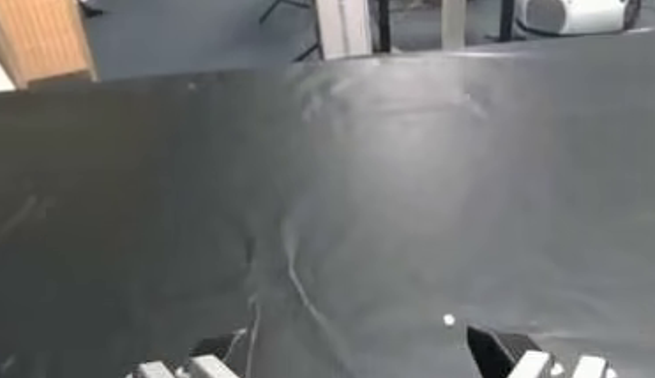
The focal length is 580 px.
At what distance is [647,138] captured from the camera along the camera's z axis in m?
0.452

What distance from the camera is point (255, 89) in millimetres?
598

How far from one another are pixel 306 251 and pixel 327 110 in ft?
0.653

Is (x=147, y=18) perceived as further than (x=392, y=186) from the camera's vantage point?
Yes

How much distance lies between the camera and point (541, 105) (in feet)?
1.677

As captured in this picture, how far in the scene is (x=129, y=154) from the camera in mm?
511

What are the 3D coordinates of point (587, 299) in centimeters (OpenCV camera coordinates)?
(14.5, 6.1, 31.9)

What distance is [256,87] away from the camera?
23.70 inches

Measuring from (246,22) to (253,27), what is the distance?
0.433 feet

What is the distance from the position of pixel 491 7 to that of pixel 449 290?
3.050m

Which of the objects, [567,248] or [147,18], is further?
[147,18]

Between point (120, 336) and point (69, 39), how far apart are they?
2691 mm

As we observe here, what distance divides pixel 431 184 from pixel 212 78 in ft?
1.017

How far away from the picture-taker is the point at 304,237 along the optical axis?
389mm

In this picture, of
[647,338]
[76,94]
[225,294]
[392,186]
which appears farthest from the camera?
[76,94]

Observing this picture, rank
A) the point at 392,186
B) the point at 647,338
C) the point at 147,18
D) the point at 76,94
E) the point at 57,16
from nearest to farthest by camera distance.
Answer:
1. the point at 647,338
2. the point at 392,186
3. the point at 76,94
4. the point at 57,16
5. the point at 147,18

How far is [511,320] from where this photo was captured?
0.312m

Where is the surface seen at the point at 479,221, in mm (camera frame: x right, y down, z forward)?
(101, 22, 386)

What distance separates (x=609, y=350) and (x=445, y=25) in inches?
52.72

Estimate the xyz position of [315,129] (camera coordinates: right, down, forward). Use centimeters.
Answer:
(-1.1, -5.2, 51.4)

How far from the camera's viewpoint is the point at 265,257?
14.85 inches

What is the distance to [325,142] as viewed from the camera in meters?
0.494

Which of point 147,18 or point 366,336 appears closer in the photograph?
point 366,336
